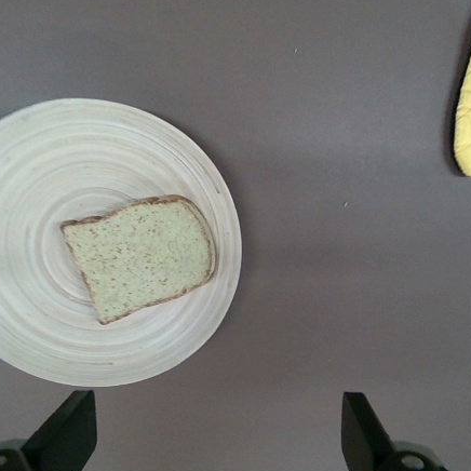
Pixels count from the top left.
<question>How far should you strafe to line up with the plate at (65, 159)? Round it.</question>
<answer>Roughly 0.17 meters left for the plate at (65, 159).</answer>
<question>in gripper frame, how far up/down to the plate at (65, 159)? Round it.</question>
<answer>Go 0.14 meters up.</answer>
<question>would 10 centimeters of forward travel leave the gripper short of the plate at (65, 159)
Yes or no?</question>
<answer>yes</answer>
